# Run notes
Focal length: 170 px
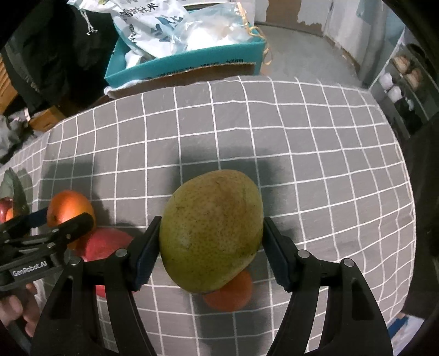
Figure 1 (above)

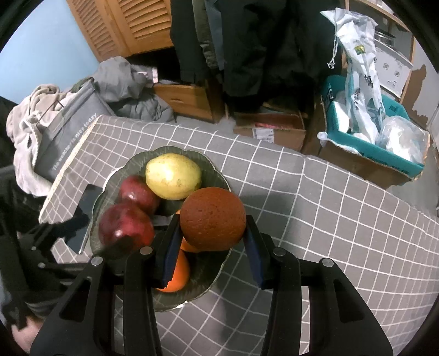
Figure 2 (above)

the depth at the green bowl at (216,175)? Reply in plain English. It's roughly 223 mm from the lens.
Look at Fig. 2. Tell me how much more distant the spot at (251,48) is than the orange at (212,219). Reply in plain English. Looks like 210 mm.
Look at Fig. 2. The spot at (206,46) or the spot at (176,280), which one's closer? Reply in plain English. the spot at (176,280)
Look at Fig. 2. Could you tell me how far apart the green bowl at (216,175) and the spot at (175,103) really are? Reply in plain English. It comes to 725 mm.
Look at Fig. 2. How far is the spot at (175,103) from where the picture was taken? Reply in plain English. Roughly 809 mm.
